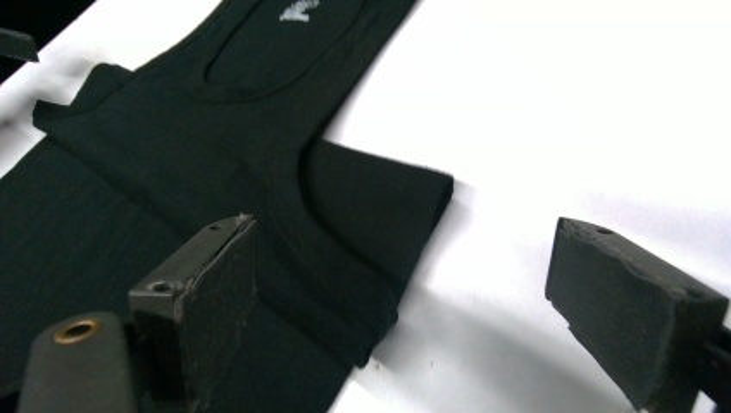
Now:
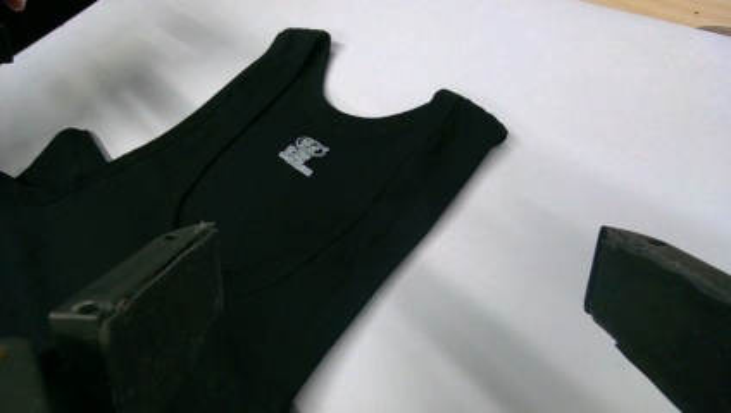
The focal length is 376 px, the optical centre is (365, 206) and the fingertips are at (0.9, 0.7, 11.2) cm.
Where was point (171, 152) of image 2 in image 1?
[191, 47]
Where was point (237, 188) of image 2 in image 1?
[250, 47]
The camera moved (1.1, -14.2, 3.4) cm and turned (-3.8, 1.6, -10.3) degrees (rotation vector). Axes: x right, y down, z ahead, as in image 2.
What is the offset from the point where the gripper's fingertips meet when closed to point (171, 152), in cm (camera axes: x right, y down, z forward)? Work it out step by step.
Match in image 1: (191, 47)
Lens distortion: small
Without the rotation = (191, 47) rotated by (3.8, -1.6, 10.3) degrees = (207, -17)
Shift in y = -17 - 152 = -169 px
Pixels from centre = -17 - 206 = -223 px
Depth = (focal length * move down - pixels from centre * move ahead) / shift = (376 * (-14.2) - (-223) * 3.4) / (-169) = (-5339.2 - (-758.2)) / (-169) = -4581 / (-169) = 27.1 cm
Right of the camera = (x - centre x) * depth / focal length = (171 - 365) * 27.1 / 376 = -14.0 cm
Down from the camera = (y - centre y) * depth / focal length = (152 - 206) * 27.1 / 376 = -3.9 cm
Offset = (right, down, depth) - fingertips = (-14.0, -3.9, 27.1) - (0.9, 0.7, 11.2) = (-14.9, -4.6, 15.9) cm
Between the fingers? no
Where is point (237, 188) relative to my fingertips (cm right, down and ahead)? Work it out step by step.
Match in image 1: (250, 47)
Lens distortion: small
Without the rotation = (250, 47) rotated by (3.8, -1.6, 10.3) degrees = (268, -5)
Shift in y = -5 - 188 = -193 px
Pixels from centre = -5 - 206 = -211 px
Depth = (focal length * move down - pixels from centre * move ahead) / shift = (376 * (-14.2) - (-211) * 3.4) / (-193) = (-5339.2 - (-717.4)) / (-193) = -4621.8 / (-193) = 23.9 cm
Right of the camera = (x - centre x) * depth / focal length = (237 - 365) * 23.9 / 376 = -8.1 cm
Down from the camera = (y - centre y) * depth / focal length = (188 - 206) * 23.9 / 376 = -1.1 cm
Offset = (right, down, depth) - fingertips = (-8.1, -1.1, 23.9) - (0.9, 0.7, 11.2) = (-9.0, -1.8, 12.7) cm
Between the fingers? no
